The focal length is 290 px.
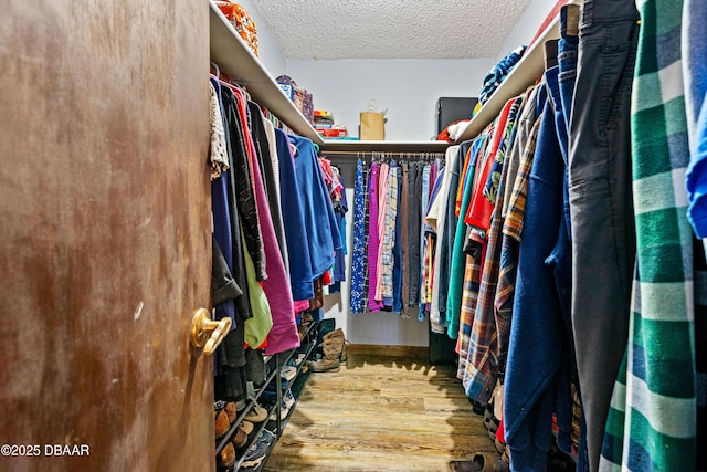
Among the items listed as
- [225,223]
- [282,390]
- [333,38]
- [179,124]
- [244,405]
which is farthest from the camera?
[333,38]

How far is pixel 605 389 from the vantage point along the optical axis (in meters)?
0.46

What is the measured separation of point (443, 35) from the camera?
202 centimetres

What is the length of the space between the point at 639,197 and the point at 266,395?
5.57ft

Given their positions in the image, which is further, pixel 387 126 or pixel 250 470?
pixel 387 126

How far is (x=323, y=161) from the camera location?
1853mm

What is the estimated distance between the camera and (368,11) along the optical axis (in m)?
1.79

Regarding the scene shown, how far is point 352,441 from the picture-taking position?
1488 millimetres

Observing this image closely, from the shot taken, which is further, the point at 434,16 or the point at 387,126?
the point at 387,126

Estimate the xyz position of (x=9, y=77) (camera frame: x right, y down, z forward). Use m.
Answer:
(-0.33, -0.15, 0.28)

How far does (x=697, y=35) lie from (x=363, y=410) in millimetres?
1902

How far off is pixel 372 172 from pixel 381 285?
0.78 meters

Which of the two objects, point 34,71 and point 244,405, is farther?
point 244,405

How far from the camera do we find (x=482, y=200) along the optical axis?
3.15 feet

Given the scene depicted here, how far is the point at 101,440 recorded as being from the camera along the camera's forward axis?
0.37m

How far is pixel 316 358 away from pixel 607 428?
2.02m

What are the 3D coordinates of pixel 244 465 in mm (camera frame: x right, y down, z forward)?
(-456, 963, 1233)

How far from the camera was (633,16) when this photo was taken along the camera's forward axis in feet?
1.54

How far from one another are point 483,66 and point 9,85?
268cm

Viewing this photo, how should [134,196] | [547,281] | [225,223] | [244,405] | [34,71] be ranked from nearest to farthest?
1. [34,71]
2. [134,196]
3. [547,281]
4. [225,223]
5. [244,405]

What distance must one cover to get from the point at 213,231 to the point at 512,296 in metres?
0.76

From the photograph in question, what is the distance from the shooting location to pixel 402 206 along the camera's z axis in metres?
1.98

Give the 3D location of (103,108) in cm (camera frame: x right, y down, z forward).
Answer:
(-32, -16, 37)
